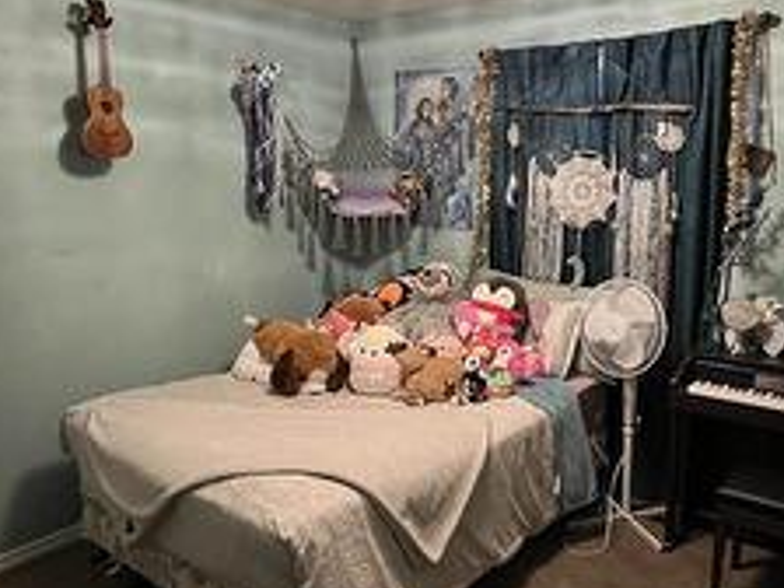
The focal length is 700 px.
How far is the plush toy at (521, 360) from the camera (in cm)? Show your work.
Edges: (489, 363), (546, 363)
Physical size ≈ 24.5 cm
Size in pixels = 546 − 489 = 57 px
Depth = focal length × physical size / size in pixels = 700 × 24.5 / 57 = 300.9 cm
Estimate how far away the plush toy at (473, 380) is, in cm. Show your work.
Edges: (474, 352), (472, 403)
Physical size ≈ 20.6 cm
Size in pixels = √((474 − 472)² + (403 − 352)²) = 51 px
Depth = focal length × physical size / size in pixels = 700 × 20.6 / 51 = 282.7 cm
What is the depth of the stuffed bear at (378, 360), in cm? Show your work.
Edges: (379, 324), (379, 396)
Physical size ≈ 30.3 cm
Size in pixels = 396 − 324 = 72 px
Depth = focal length × physical size / size in pixels = 700 × 30.3 / 72 = 294.6 cm
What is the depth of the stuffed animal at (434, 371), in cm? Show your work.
Edges: (399, 375), (464, 375)
Physical size ≈ 26.0 cm
Size in pixels = 464 − 399 = 65 px
Depth = focal length × physical size / size in pixels = 700 × 26.0 / 65 = 280.0 cm
